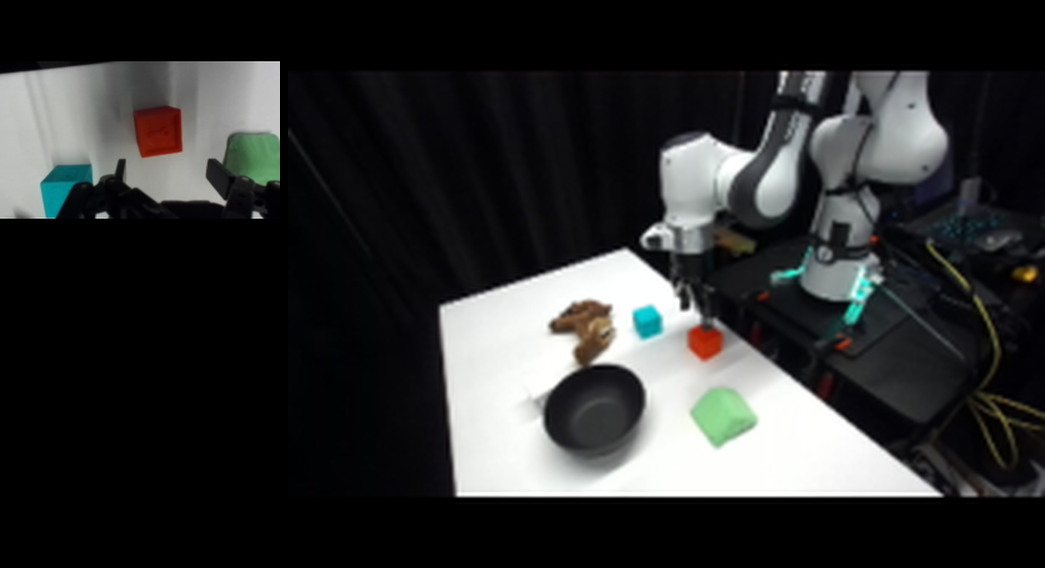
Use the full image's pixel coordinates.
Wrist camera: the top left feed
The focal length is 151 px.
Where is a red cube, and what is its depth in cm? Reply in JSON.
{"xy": [159, 130], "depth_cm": 19.0}
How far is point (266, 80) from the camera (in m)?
0.234
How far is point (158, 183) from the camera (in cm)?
26.6
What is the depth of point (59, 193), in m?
0.200
